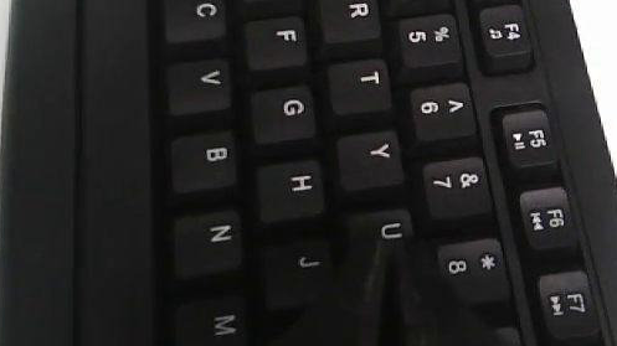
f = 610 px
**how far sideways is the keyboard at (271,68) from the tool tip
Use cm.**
Left: 2.8 cm.

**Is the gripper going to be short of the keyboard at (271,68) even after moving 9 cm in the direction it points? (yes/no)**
No.

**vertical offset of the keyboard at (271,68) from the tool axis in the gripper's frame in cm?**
Up: 3.8 cm.

